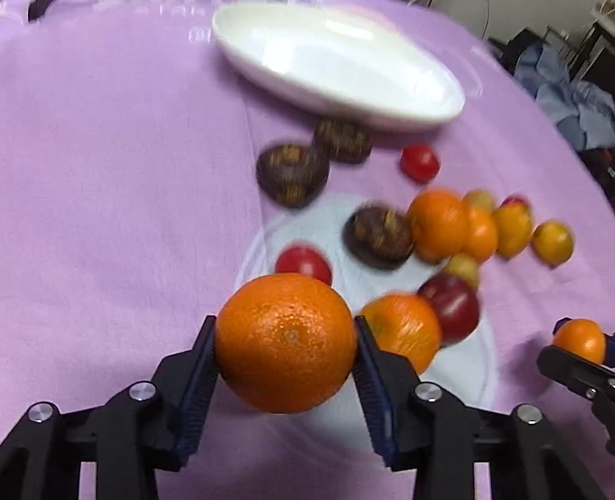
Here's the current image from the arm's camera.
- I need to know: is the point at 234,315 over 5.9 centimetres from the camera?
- Yep
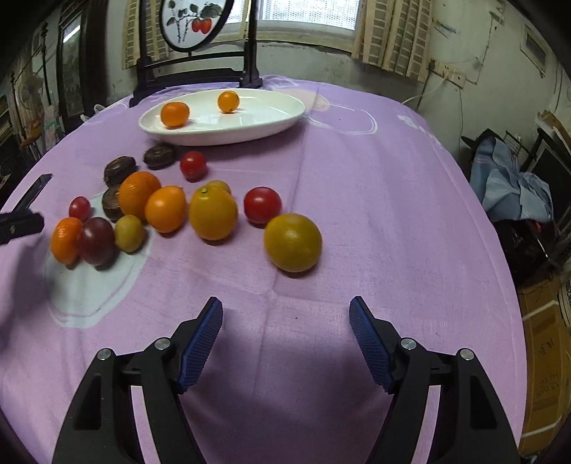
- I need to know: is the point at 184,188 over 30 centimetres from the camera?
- Nope
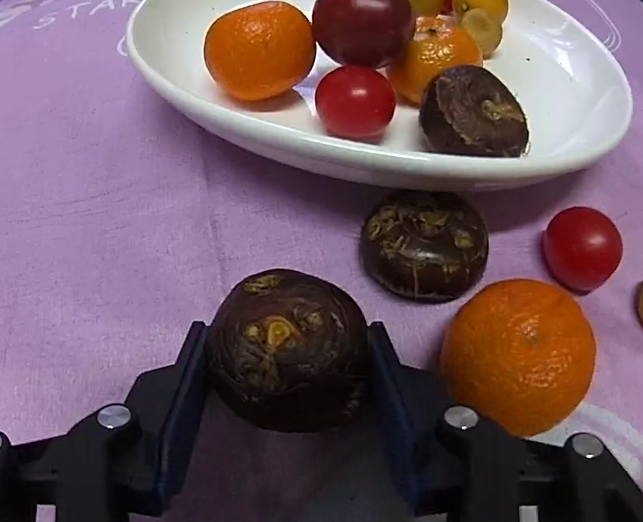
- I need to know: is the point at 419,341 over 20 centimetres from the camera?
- Nope
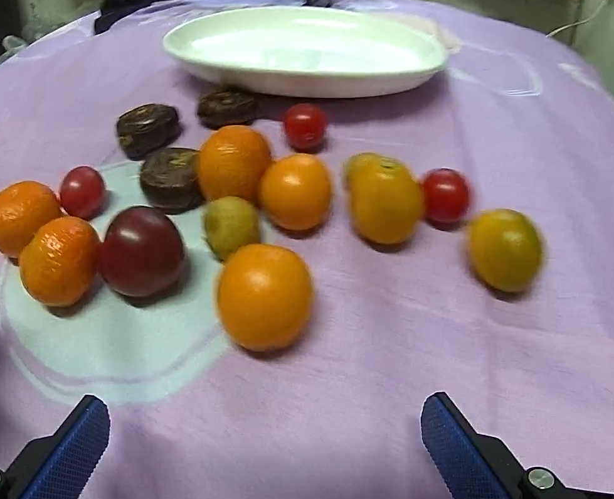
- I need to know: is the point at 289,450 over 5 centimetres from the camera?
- Yep
